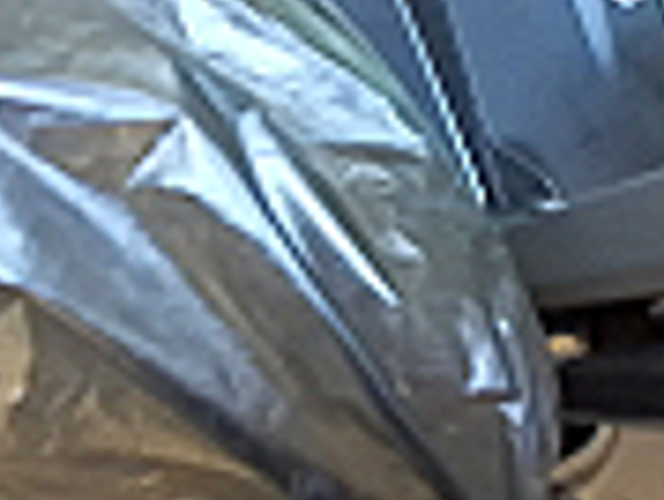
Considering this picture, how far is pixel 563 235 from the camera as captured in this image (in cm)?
20.2

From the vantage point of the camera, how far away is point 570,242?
0.654 ft

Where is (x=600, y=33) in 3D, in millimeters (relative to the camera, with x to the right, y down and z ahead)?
(230, -186, 576)

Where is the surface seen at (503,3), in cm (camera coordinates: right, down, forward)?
(14.0, -20.2, 55.1)

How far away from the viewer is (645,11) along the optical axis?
0.596 meters

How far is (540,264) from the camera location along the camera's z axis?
208 mm

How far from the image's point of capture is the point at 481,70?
1.747 feet

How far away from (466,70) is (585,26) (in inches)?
5.04

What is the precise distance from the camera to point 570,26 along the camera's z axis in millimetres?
568

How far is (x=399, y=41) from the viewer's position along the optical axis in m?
0.559

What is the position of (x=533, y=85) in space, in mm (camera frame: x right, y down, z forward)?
(163, -133, 545)

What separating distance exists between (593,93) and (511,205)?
0.438 feet

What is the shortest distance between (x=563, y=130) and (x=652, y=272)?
0.390 metres

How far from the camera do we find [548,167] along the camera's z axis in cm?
53.3

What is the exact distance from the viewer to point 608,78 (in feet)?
1.868
